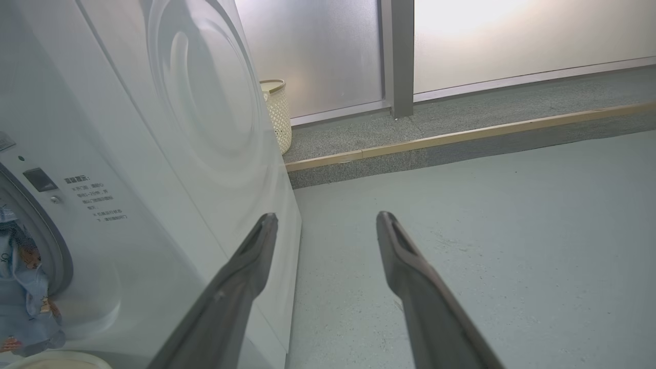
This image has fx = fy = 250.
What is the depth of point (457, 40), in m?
1.030
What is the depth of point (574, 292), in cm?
50.6
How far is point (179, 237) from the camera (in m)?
0.251
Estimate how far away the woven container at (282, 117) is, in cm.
93.0
